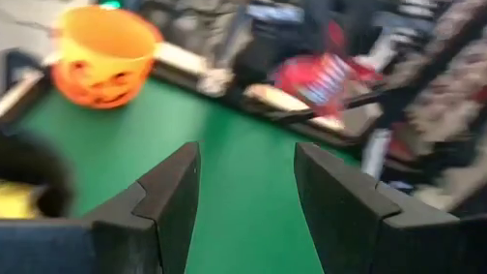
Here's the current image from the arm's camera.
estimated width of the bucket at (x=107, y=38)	15.3 centimetres
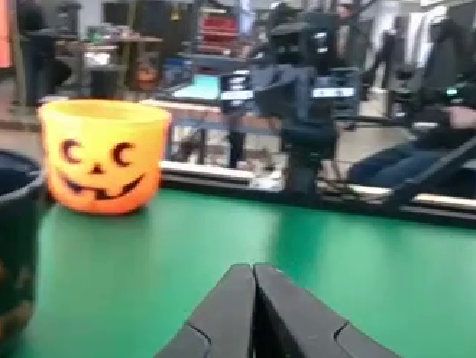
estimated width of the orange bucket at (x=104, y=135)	15.1 centimetres
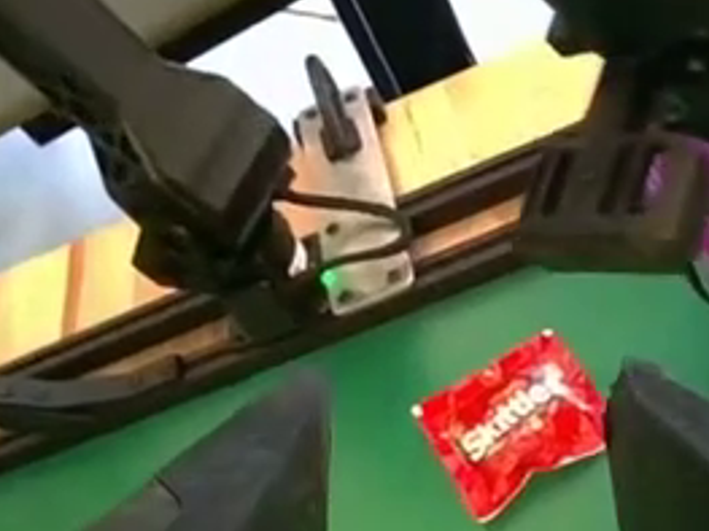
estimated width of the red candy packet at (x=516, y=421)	8.1 centimetres
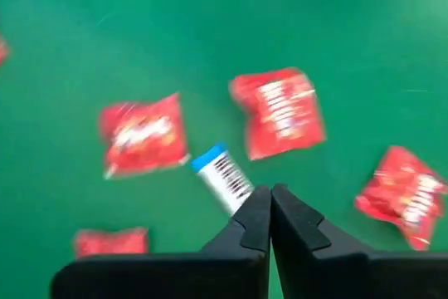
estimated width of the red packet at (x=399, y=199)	6.8 centimetres
